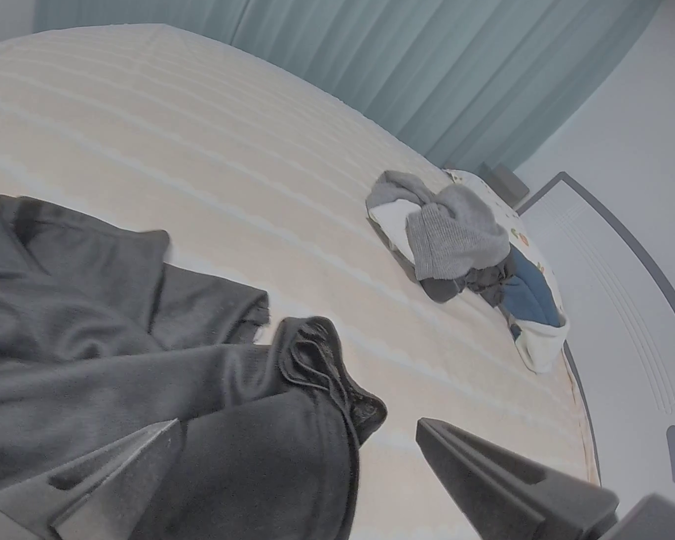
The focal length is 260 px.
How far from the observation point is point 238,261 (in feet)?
0.640

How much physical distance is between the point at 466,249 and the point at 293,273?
224 mm

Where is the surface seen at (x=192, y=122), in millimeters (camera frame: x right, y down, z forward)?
(-187, -208, 291)

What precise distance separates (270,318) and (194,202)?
0.130m

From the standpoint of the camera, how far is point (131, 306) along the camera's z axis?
0.368 feet

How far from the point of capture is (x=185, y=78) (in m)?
0.383

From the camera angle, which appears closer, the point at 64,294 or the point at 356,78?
the point at 64,294

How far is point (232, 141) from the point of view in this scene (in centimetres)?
30.8

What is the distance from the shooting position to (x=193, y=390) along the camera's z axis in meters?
0.109

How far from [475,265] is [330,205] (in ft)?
0.731

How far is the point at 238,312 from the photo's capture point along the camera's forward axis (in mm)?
153

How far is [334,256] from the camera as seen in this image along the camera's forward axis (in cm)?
27.1

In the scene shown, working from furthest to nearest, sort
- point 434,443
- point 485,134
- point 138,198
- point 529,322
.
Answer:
point 485,134 > point 529,322 > point 138,198 > point 434,443

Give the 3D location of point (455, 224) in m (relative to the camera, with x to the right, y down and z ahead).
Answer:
(0.145, -0.057, 0.308)

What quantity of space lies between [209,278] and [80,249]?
0.088m

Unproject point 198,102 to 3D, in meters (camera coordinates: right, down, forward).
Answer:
(-0.210, -0.277, 0.337)

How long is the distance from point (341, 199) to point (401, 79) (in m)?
1.212

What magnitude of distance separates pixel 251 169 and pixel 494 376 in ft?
1.419

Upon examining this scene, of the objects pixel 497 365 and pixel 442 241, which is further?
pixel 497 365

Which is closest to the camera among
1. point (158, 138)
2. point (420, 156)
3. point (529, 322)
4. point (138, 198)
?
point (138, 198)

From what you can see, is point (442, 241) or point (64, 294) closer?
point (64, 294)

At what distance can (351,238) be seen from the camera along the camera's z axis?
1.025ft

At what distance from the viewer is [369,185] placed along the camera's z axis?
46.2 centimetres
